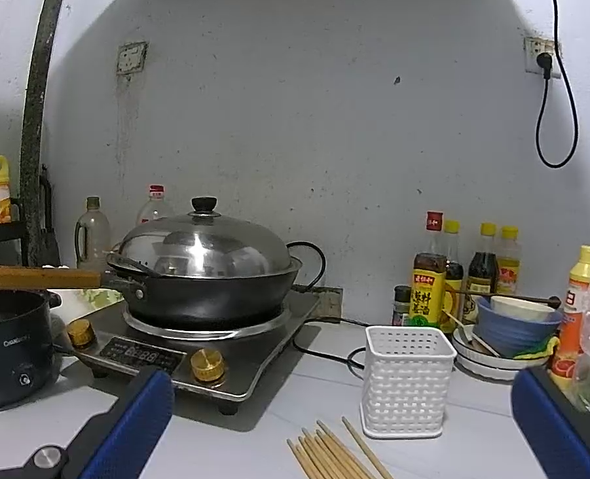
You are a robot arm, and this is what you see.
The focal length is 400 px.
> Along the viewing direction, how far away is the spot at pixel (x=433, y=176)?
80.5 cm from the camera.
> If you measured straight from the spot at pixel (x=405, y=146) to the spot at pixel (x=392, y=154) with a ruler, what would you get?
About 3.2 cm apart.
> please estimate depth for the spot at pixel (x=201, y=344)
Depth: 52.7 cm.
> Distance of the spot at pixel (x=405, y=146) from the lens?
81.3 cm, roughly.
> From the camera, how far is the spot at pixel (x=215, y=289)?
Roughly 52.1 cm.
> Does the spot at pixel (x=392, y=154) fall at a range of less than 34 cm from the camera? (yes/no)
no
